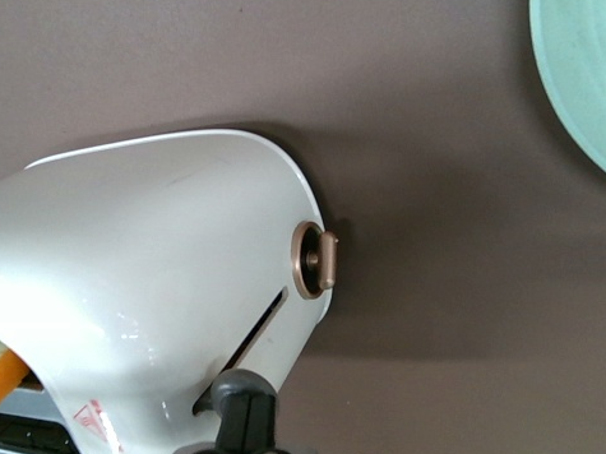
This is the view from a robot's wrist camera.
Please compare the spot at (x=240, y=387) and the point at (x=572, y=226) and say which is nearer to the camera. The spot at (x=240, y=387)
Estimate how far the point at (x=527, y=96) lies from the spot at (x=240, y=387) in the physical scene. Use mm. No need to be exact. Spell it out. One hundred seventy-six millimetres
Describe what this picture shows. A glossy white appliance with a bronze knob and a dark lever in a slot sits on a plain surface, with part of a pale green round item in the top right corner.
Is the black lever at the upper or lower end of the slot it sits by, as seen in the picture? It is at the lower end of the slot.
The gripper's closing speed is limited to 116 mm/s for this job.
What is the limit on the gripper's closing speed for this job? The gripper's closing speed is limited to 116 mm/s.
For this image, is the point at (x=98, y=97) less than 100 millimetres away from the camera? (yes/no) No
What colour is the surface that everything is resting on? Greyish brown
